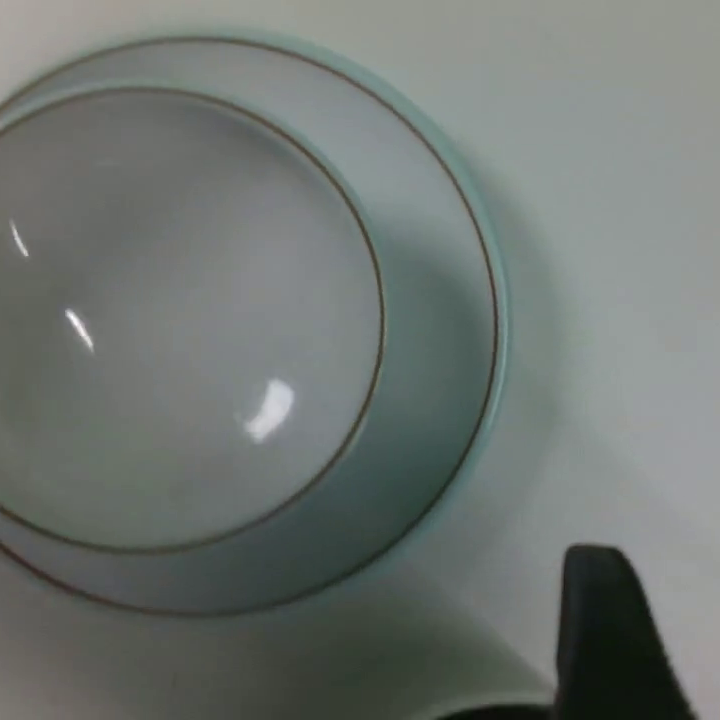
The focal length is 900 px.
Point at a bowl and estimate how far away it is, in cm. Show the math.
Location: (202, 336)
Endpoints: (131, 47), (271, 605)
Size in pixels = √((271 - 131)² + (605 - 47)²) = 575 px
Real size ≈ 17.9 cm
Distance from the camera = focal length · real size / size in pixels = 900 · 17.9 / 575 = 28.0 cm
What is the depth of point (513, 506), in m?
0.299
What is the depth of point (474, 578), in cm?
29.9
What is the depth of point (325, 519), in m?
0.285
